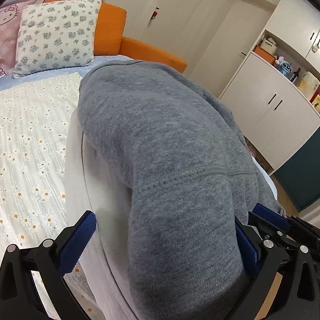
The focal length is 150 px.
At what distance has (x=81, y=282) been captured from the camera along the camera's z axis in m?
0.11

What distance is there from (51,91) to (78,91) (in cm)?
8.4

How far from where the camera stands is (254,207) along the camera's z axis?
0.14m

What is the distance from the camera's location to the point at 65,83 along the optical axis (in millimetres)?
372

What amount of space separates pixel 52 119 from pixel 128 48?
0.73m

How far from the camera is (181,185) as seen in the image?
7.3cm

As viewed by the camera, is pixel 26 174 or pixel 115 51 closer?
pixel 26 174

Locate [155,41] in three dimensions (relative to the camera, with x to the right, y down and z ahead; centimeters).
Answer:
(-4.4, -134.6, 134.7)

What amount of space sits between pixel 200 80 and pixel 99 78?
2.18 meters

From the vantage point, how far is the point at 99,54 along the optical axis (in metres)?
0.67

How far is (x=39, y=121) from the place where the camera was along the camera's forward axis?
0.24 metres

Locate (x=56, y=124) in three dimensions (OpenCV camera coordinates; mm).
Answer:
(-205, -73, 248)

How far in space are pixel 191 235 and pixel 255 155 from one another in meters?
1.68

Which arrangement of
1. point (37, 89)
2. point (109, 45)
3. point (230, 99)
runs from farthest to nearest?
point (230, 99)
point (109, 45)
point (37, 89)

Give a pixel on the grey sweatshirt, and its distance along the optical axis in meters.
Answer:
[167, 172], 0.075 meters

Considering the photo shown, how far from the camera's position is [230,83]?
126.1cm

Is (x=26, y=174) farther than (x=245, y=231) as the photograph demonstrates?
Yes

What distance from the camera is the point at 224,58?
60.77 inches
